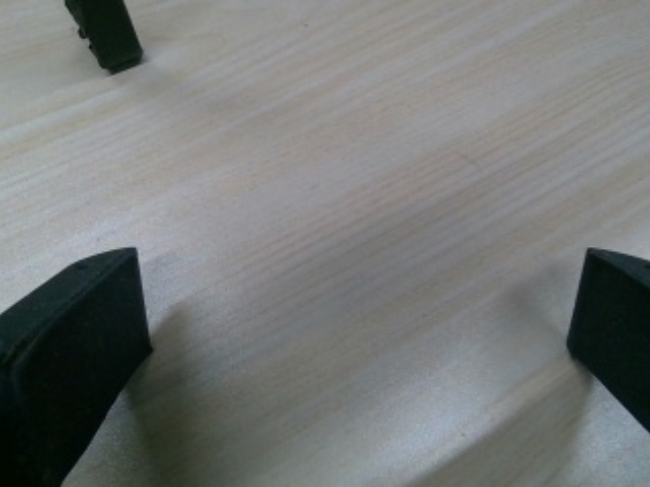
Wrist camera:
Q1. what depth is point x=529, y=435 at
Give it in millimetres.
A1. 91

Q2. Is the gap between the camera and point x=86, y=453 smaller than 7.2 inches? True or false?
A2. true

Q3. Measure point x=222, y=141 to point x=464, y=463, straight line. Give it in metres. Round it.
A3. 0.10

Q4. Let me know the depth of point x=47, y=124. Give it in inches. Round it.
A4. 5

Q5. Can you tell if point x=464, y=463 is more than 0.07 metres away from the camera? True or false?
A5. true

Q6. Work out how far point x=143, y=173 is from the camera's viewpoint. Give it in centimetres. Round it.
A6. 12

